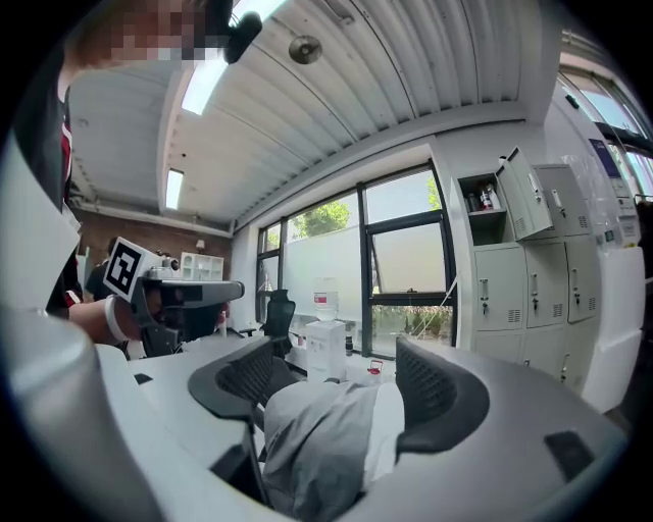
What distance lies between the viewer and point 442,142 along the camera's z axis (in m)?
1.20

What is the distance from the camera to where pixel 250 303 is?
340.3 cm

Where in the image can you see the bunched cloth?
[327,437]

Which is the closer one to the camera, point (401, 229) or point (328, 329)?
point (328, 329)

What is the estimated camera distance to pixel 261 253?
3.62 metres

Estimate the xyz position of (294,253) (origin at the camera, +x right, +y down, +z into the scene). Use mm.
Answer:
(-628, -202, 2922)

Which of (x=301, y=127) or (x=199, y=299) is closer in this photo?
(x=199, y=299)

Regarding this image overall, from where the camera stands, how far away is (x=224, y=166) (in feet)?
6.56

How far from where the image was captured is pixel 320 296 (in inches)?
63.32

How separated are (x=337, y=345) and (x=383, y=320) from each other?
2.311ft

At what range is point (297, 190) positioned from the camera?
8.022ft

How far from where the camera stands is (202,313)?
0.17m

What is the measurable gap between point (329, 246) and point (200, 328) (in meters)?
2.30

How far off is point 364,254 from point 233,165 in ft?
8.08

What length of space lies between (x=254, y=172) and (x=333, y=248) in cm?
184.6

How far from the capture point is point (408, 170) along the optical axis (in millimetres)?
1723

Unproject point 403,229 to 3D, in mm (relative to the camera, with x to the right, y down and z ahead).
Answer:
(952, -424, 1790)

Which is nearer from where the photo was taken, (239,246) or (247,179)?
(247,179)
